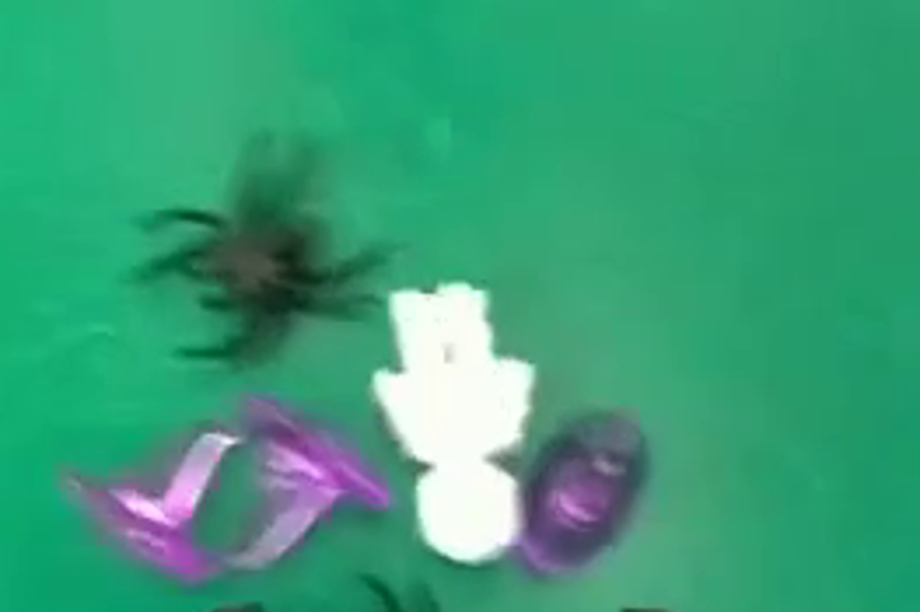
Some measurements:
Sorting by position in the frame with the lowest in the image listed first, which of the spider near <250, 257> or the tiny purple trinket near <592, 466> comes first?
the tiny purple trinket
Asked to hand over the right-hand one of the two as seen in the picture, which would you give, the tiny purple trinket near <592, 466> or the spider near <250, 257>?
the tiny purple trinket
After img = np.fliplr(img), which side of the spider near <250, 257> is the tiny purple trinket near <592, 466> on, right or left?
left
